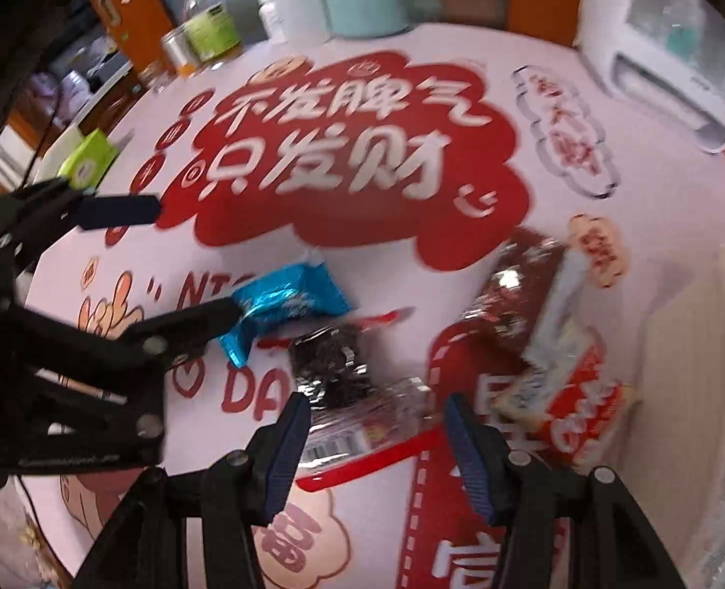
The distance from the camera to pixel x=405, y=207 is 19 centimetres.
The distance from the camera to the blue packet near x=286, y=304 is 16 centimetres.
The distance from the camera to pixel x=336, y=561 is 12 centimetres.
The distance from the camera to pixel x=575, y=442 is 11 centimetres.
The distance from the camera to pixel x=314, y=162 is 22 centimetres.
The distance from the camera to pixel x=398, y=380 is 15 centimetres.
